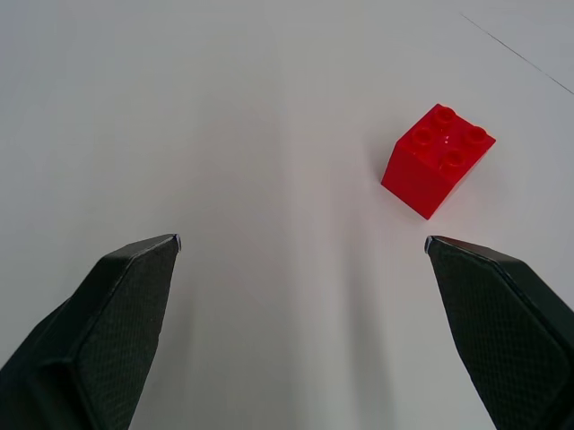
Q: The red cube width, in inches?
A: 1.2 inches
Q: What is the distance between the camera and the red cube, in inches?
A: 5.7 inches
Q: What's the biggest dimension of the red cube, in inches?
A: 1.7 inches
